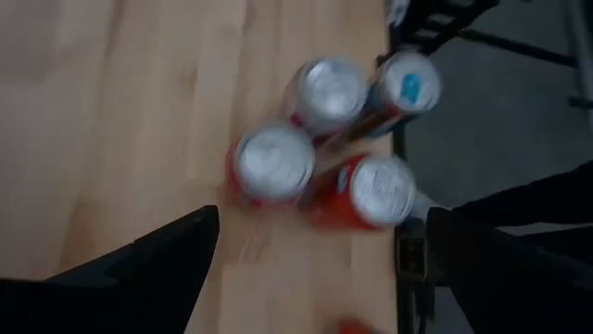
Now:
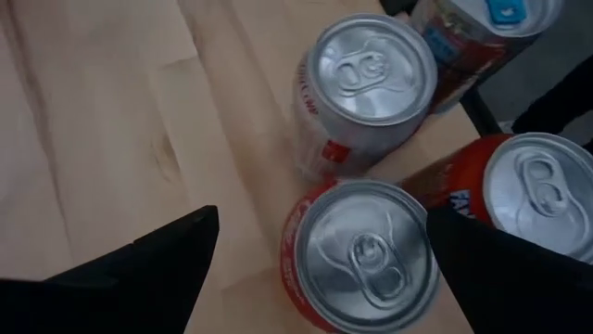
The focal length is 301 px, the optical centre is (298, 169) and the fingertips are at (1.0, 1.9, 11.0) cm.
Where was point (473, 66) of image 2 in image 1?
[386, 115]
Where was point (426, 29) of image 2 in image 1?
[373, 84]
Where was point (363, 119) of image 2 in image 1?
[318, 108]
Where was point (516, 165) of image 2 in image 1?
[376, 169]
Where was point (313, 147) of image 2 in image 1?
[286, 114]
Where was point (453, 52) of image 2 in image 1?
[379, 103]
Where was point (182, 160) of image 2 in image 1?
[198, 92]
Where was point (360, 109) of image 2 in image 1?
[319, 102]
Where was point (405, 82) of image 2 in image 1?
[348, 100]
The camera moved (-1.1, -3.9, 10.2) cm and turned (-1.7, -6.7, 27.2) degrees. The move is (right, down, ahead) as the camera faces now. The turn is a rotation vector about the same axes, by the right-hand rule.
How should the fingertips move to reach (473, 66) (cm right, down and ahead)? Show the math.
In image 1: (386, 115)
Lens distortion: small
With the camera's turn undone = (386, 115) rotated by (1.7, 6.7, -27.2) degrees = (386, 60)
Parallax in x = 386 − 473 = -87 px
Pixels from centre = 386 − 298 = 88 px
Depth = (focal length × move right − pixels from centre × move ahead) / parallax = (301 × (-1.1) − 88 × 10.2) / (-87) = (-331.1 − 897.6) / (-87) = -1228.7 / (-87) = 14.1 cm
Right of the camera = (x − centre x) × depth / focal length = (473 − 298) × 14.1 / 301 = 8.2 cm
Down from the camera = (y − centre y) × depth / focal length = (66 − 169) × 14.1 / 301 = -4.8 cm
From the fingertips = (right, down, depth) − fingertips = (8.2, -4.8, 14.1) − (1.0, 1.9, 11.0) = (7.2, -6.7, 3.1) cm
Is that point where the fingertips would close? no
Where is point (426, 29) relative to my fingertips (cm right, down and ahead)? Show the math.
In image 1: (373, 84)
Lens distortion: small
With the camera's turn undone = (373, 84) rotated by (1.7, 6.7, -27.2) degrees = (359, 38)
Parallax in x = 359 − 426 = -67 px
Pixels from centre = 359 − 298 = 61 px
Depth = (focal length × move right − pixels from centre × move ahead) / parallax = (301 × (-1.1) − 61 × 10.2) / (-67) = (-331.1 − 622.2) / (-67) = -953.3 / (-67) = 14.2 cm
Right of the camera = (x − centre x) × depth / focal length = (426 − 298) × 14.2 / 301 = 6.0 cm
Down from the camera = (y − centre y) × depth / focal length = (29 − 169) × 14.2 / 301 = -6.6 cm
From the fingertips = (right, down, depth) − fingertips = (6.0, -6.6, 14.2) − (1.0, 1.9, 11.0) = (5.0, -8.5, 3.2) cm
Is that point where the fingertips would close? no
